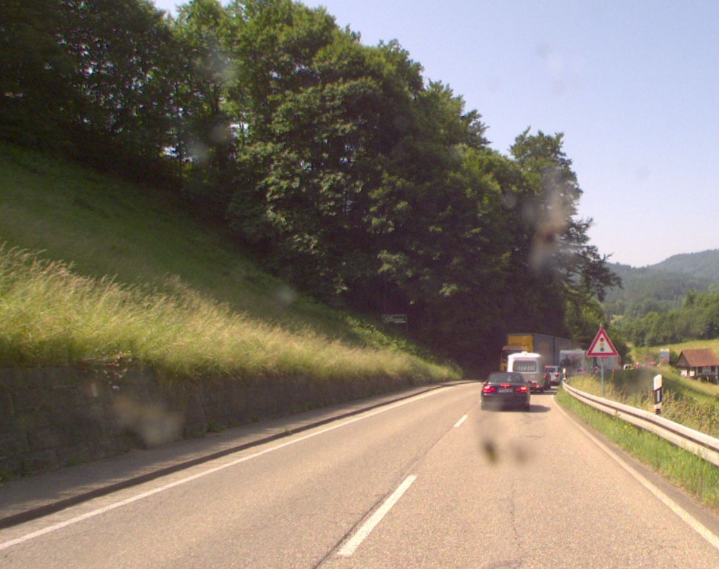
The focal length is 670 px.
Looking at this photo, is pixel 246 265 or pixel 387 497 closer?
pixel 387 497

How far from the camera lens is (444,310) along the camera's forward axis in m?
54.0

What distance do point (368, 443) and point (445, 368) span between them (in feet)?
130

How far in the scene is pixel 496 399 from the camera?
22.2 m

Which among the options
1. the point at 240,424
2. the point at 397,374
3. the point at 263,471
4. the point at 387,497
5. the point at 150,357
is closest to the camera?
the point at 387,497

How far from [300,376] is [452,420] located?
6.09 meters

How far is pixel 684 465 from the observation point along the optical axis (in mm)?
7448

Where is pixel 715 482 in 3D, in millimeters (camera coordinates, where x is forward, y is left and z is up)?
(6666, -3961, -2154)

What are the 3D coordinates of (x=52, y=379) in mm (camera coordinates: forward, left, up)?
(11415, 4502, -1487)

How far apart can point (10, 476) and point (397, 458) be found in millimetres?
5354

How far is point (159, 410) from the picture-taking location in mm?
14091

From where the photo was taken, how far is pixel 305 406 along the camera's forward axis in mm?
22223

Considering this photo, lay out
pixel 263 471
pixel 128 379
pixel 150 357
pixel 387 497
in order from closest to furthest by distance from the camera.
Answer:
pixel 387 497
pixel 263 471
pixel 128 379
pixel 150 357

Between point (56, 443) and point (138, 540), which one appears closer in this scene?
point (138, 540)

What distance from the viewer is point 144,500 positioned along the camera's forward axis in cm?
848

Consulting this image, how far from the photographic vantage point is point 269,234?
56125 millimetres

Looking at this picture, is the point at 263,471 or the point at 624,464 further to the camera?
the point at 263,471

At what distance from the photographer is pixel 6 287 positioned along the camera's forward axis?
11.4 metres

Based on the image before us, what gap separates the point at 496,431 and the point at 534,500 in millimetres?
8539

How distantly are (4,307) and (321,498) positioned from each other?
5958 millimetres

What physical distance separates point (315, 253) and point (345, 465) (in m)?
44.9

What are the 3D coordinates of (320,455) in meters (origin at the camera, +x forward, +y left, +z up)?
(12.13, 0.62, -3.00)

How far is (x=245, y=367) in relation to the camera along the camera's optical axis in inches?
729
